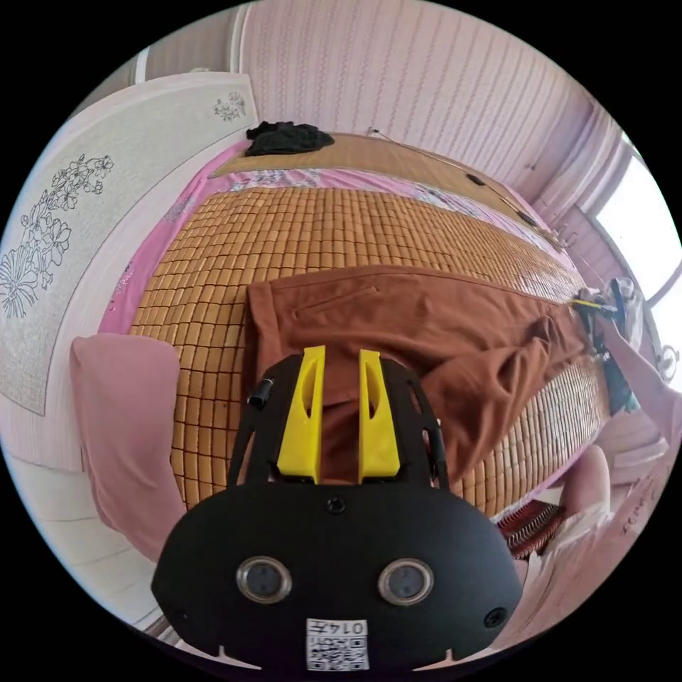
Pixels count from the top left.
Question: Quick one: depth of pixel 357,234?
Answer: Around 17.8 inches

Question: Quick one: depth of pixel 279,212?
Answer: Around 18.3 inches

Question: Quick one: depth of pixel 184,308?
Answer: Around 12.6 inches

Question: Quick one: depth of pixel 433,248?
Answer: Around 18.6 inches

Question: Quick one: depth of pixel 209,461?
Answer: Around 9.2 inches

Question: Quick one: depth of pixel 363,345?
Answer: Around 12.1 inches

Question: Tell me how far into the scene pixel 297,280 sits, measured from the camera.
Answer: Around 14.0 inches

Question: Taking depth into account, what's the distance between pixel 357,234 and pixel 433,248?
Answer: Around 8.3 inches

